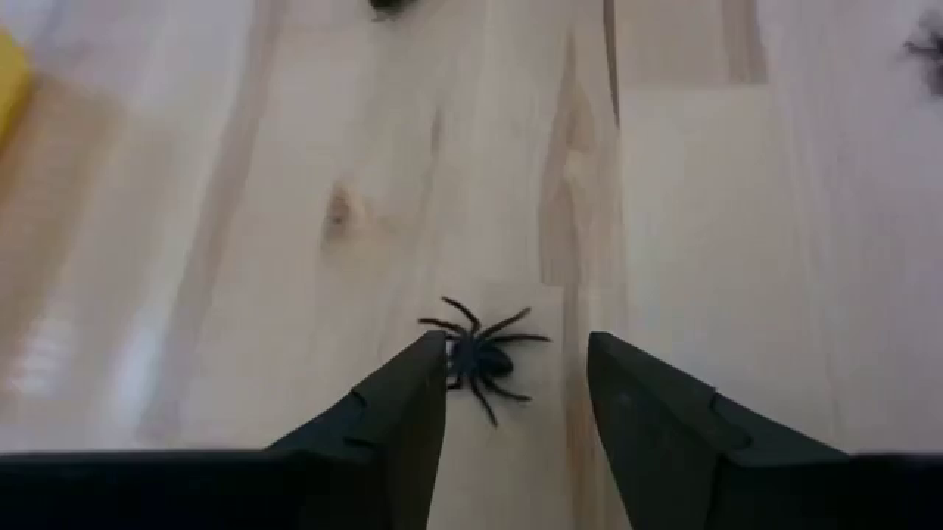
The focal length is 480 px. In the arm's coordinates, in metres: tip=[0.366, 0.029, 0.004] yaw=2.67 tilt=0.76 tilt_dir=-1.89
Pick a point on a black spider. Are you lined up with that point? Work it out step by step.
Black spider: at (479, 354)
Going straight down, the gripper lands at: (523, 363)
Error right in the image ≈ -0.012 m
Error up in the image ≈ 0.003 m
Image right, in the arm's axes = (cos(yaw), sin(yaw)) = (cos(2.67), sin(2.67)) = (-0.891, 0.454)
Image up, in the arm's axes = (-sin(yaw), cos(yaw)) = (-0.454, -0.891)
Move = error right * image right + error up * image up = -0.012 * (-0.891, 0.454) + 0.003 * (-0.454, -0.891) = (0.009, -0.008) m
Goal = tip + move = (0.366, 0.029) + (0.009, -0.008) = (0.375, 0.021) m
Length of the move = sqrt(0.009^2 + (-0.008)^2) = 0.012 m
Lined up (within 0.02 m)? 0.012 < 0.02, so yes
